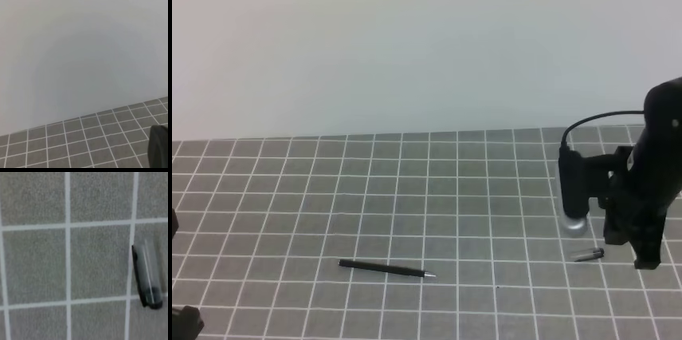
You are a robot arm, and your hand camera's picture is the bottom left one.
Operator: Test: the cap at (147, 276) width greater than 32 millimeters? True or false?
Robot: false
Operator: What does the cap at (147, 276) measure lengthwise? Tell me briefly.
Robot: around 43 millimeters
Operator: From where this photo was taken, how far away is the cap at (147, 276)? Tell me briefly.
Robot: Around 186 millimeters.
